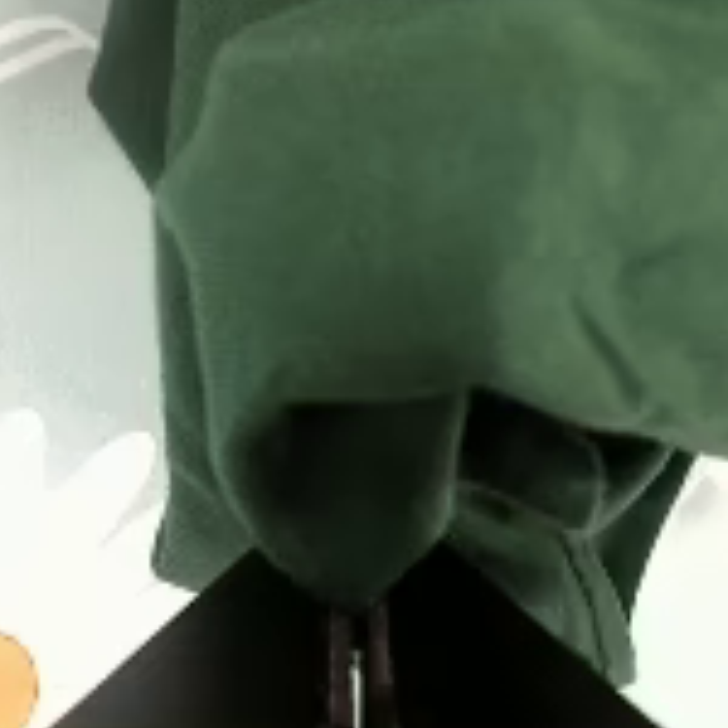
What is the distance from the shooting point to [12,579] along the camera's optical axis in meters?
0.202

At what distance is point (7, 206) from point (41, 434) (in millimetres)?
40

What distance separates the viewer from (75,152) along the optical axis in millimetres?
177

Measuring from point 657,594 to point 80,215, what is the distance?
0.195m

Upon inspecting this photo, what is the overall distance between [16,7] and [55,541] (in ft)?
0.297

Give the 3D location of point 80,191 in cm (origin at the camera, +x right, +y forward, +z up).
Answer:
(-4.4, 18.0, 2.7)

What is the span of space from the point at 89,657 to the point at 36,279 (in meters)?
0.078

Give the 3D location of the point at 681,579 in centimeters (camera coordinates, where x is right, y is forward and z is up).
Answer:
(8.5, 31.2, -5.8)

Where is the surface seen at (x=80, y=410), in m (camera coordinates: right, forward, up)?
(-0.048, 0.196, -0.008)

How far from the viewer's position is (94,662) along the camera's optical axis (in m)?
0.220

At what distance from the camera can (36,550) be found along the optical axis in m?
0.202

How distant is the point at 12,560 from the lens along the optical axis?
201 millimetres

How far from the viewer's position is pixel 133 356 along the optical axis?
19.7cm

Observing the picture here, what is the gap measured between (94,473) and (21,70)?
70mm

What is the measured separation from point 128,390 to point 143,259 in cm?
2.4

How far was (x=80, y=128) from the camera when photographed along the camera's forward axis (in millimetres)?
175

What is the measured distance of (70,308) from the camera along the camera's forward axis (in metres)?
0.187

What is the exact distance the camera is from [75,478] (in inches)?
7.90
